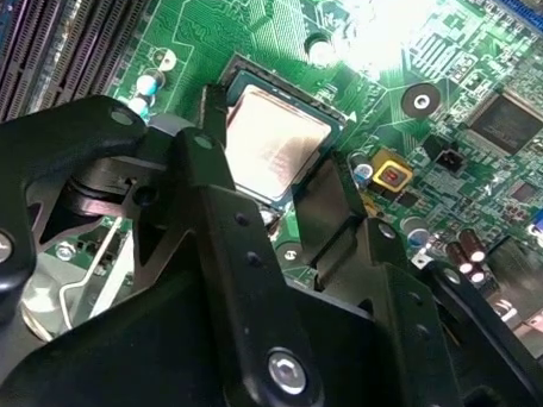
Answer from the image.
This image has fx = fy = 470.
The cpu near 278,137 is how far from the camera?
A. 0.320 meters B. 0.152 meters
B. 0.152 meters
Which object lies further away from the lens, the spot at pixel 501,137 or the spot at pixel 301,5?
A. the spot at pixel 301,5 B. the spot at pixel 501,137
B. the spot at pixel 501,137
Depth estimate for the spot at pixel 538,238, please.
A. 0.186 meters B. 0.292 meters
A. 0.186 meters
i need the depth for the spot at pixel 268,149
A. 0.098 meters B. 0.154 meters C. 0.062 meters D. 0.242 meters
B. 0.154 meters
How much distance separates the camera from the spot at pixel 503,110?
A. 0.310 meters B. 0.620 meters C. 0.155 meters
C. 0.155 meters
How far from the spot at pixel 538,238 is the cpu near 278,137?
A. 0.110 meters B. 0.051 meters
A. 0.110 meters
